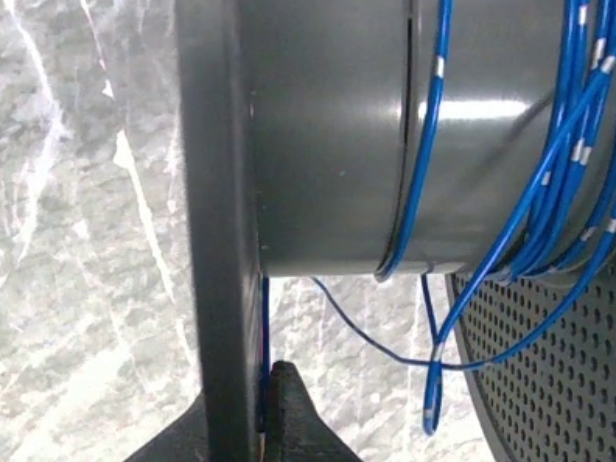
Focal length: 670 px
Query: Could you estimate how far the point at column 105, row 212 is from the camera? I need it in cm.
Result: 38.2
Query: Please determine whether the point at column 520, row 255 is closer to the camera than the point at column 0, row 105.
Result: Yes.
Query: is the point at column 119, row 84 more distant from the lens than the point at column 444, row 140
Result: Yes.
Query: How far from the camera would you say the point at column 263, row 187 is? I need it in cm.
Result: 11.0
Query: What's the depth to the point at column 602, row 231? I need it in cm.
Result: 12.0
